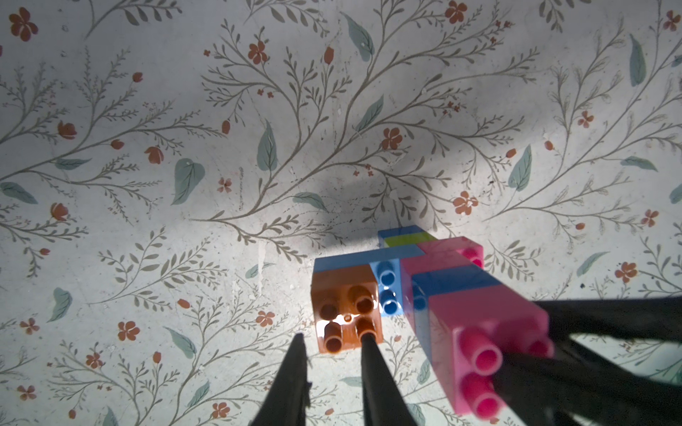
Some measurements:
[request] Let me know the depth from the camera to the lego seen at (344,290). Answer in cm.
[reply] 11.2 cm
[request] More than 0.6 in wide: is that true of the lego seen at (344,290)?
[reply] yes
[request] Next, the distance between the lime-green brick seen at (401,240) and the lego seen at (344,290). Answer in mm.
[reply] 60 mm
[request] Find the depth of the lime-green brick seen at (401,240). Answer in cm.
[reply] 15.6 cm
